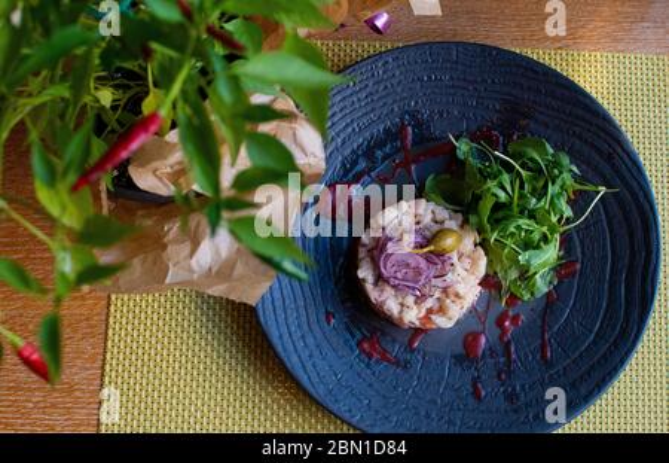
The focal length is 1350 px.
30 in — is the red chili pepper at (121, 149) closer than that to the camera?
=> yes
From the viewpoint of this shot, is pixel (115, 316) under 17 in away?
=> no
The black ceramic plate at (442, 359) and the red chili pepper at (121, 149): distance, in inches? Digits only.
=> 15.8
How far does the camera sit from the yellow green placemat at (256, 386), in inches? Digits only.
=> 38.2
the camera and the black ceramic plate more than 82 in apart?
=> no
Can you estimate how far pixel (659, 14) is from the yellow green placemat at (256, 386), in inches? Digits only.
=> 16.5
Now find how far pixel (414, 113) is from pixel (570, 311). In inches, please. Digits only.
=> 7.2
